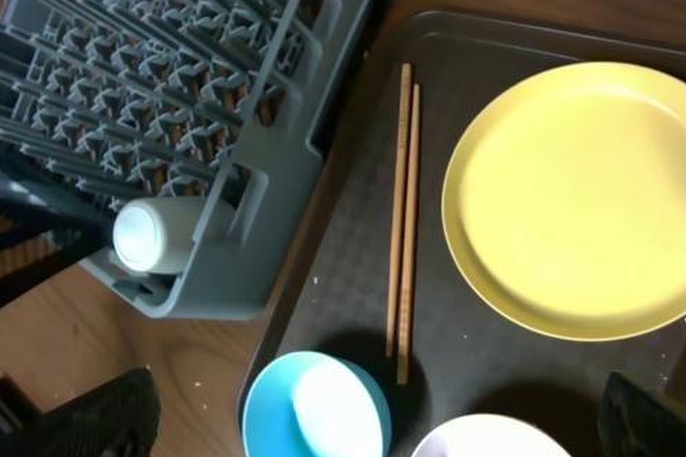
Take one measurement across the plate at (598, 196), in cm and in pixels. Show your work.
Real size ≈ 18.5 cm
Opposite edges: (597, 63), (597, 340)
Apparent size = 340 - 63 = 277 px
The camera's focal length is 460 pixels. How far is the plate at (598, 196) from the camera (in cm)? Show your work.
Distance = focal length × real size / apparent size = 460 × 18.5 / 277 = 30.7 cm
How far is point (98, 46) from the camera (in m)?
0.53
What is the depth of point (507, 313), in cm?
31.3
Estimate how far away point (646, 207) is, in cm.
29.6
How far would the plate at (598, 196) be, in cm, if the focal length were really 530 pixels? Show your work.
Distance = focal length × real size / apparent size = 530 × 18.5 / 277 = 35.4 cm
